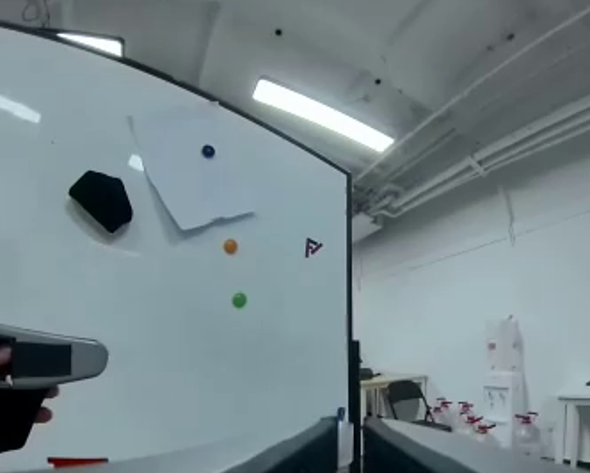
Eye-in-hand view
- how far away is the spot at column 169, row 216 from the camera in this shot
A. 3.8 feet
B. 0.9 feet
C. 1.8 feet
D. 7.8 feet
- C. 1.8 feet
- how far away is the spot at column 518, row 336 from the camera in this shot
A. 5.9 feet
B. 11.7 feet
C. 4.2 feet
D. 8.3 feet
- A. 5.9 feet
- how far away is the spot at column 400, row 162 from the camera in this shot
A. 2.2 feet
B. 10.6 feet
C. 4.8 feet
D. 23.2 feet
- B. 10.6 feet
